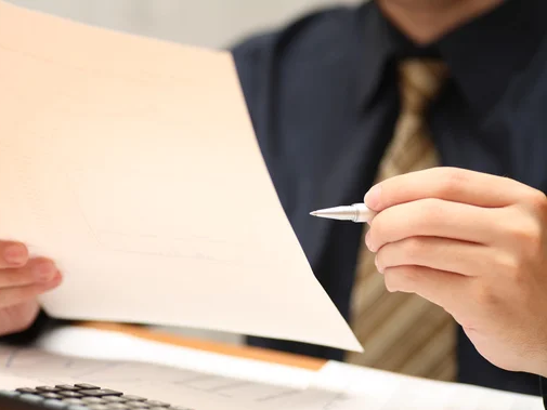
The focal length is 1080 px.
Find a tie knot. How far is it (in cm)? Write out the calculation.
Pixel: (420, 82)
Edges: (406, 110), (432, 60)
Size in pixels = √((432 − 406)² + (110 − 60)²) = 56 px
Actual size ≈ 5.9 cm
Depth = focal length × actual size ÷ size in pixels = 1080 × 5.9 ÷ 56 = 113.8 cm
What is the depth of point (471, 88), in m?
1.099
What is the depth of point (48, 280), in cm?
85.2
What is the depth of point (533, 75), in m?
1.112
